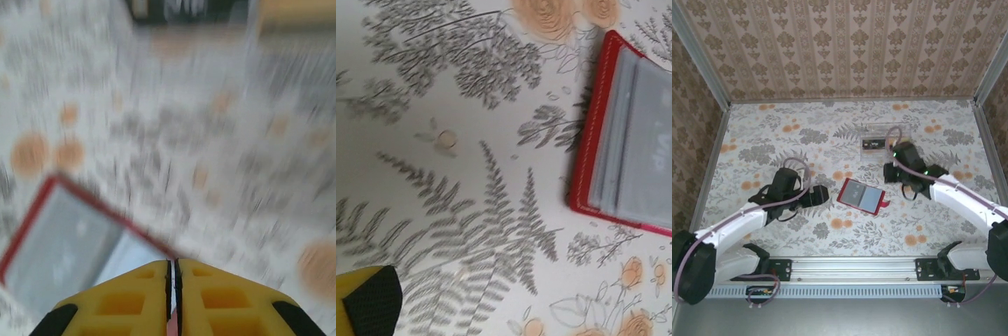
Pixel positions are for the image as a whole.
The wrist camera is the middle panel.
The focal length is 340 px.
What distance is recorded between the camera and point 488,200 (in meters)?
0.157

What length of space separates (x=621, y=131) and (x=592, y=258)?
0.073 metres

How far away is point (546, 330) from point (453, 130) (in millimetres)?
108

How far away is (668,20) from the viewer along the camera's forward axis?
0.226 m

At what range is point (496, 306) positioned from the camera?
158 mm

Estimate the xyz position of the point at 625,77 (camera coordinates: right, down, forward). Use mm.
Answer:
(70, -52, 187)

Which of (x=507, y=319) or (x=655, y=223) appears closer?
(x=507, y=319)

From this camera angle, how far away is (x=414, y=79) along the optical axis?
0.467 feet

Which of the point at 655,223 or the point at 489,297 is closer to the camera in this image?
the point at 489,297

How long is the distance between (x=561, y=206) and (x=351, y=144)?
0.102 metres

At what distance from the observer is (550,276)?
0.565 ft

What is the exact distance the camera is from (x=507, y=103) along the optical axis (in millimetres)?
163

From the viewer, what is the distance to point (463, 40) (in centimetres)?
15.3

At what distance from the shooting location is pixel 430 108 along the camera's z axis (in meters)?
0.145

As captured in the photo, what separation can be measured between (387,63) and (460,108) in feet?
0.111

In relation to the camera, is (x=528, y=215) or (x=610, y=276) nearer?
(x=528, y=215)

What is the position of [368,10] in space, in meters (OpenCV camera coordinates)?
(-0.052, -0.061, 0.135)
